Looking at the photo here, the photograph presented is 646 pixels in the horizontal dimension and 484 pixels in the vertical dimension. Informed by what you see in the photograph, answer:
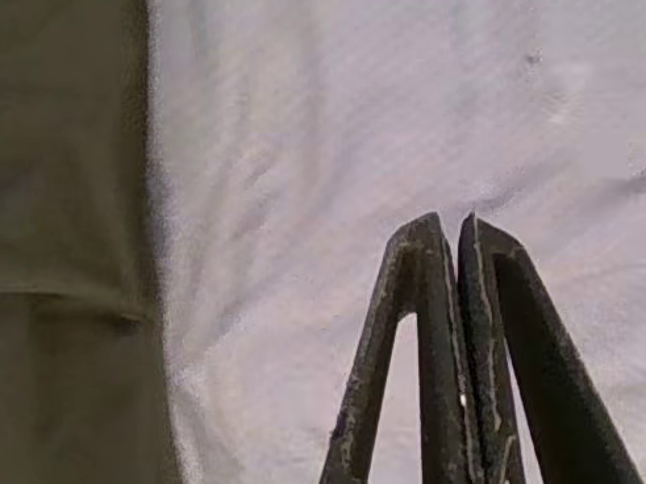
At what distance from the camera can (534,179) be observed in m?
0.449

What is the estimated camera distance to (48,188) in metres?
0.347

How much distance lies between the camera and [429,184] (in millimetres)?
438

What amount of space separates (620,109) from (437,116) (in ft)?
0.342

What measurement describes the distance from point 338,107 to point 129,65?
109mm

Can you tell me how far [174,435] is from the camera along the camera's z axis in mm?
418

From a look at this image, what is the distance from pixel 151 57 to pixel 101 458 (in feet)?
0.602

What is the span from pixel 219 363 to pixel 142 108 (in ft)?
0.468

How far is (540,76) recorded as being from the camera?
43.7 centimetres

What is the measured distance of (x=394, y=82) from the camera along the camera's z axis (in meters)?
0.420

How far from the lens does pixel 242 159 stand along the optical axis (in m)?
0.412

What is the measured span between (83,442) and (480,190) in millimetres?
232

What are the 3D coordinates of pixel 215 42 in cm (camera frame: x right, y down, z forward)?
(-4.9, -9.1, 39.7)

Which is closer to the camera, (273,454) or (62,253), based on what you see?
(62,253)

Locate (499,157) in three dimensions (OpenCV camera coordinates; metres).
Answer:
(0.092, -0.044, 0.442)

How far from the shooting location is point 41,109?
346 millimetres

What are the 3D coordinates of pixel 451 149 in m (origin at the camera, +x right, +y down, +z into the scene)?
(0.066, -0.048, 0.436)

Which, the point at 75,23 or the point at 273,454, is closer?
the point at 75,23

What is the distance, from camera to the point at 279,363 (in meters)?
0.445

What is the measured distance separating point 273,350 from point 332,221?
7.4cm
